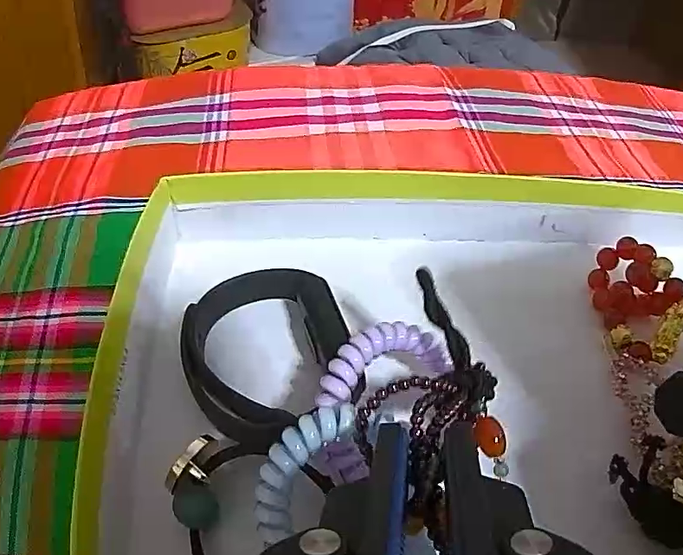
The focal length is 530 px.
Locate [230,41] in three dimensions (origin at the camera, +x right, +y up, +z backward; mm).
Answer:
(-195, 386, -810)

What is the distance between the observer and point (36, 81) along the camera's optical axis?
524 millimetres

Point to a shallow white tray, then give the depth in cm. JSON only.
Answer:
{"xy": [139, 300], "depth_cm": 17.2}

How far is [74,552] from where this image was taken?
10.4 centimetres

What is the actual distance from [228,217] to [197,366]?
7.0cm

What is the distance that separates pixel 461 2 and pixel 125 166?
100.8 centimetres

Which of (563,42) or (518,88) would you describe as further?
(563,42)

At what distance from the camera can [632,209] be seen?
0.211 m

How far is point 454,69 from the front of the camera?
329 millimetres

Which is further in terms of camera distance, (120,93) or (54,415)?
(120,93)

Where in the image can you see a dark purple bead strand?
(438,396)

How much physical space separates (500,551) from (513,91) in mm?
303

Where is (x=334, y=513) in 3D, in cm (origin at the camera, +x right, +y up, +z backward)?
(-0.2, -4.3, -9.1)

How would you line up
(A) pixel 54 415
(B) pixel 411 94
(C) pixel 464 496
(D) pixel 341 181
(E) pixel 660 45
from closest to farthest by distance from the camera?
(C) pixel 464 496
(A) pixel 54 415
(D) pixel 341 181
(B) pixel 411 94
(E) pixel 660 45

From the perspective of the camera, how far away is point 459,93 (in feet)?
1.003

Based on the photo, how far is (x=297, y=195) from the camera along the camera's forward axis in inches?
8.02

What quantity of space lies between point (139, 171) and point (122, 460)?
155 mm

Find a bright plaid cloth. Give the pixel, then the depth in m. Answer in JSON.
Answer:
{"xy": [351, 119], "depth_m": 0.282}

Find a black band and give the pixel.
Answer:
(243, 352)

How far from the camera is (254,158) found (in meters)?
0.260

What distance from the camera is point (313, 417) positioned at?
0.133 metres
